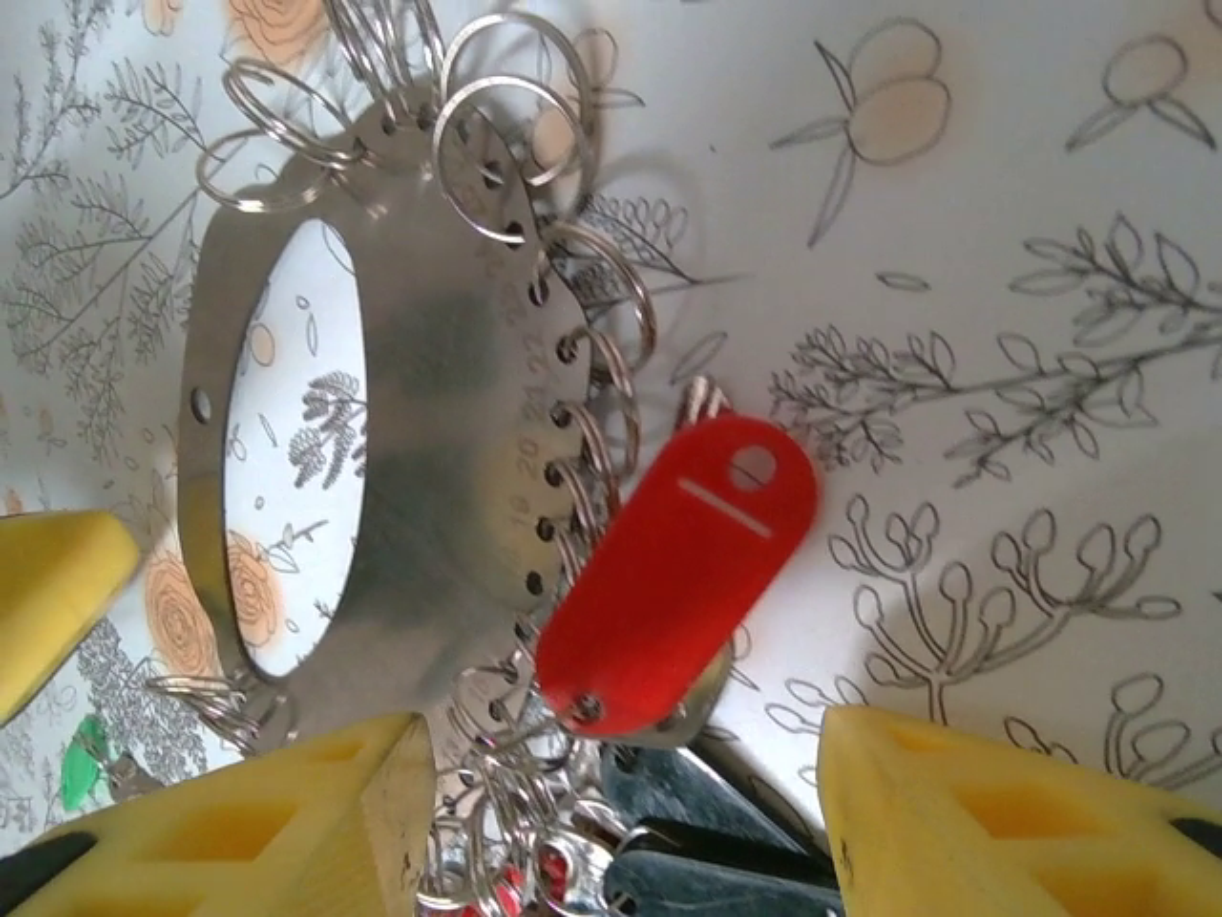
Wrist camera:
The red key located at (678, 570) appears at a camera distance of 0.095 m.
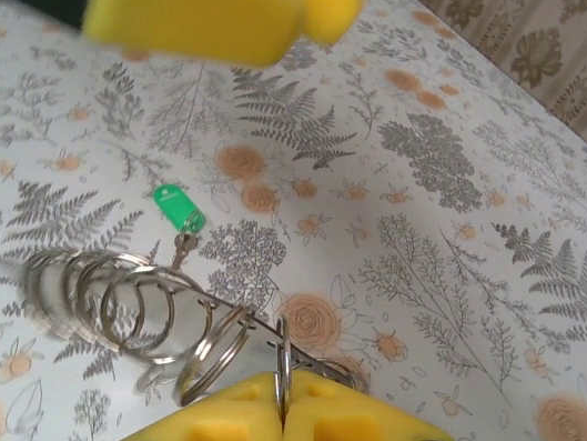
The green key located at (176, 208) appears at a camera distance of 0.307 m.
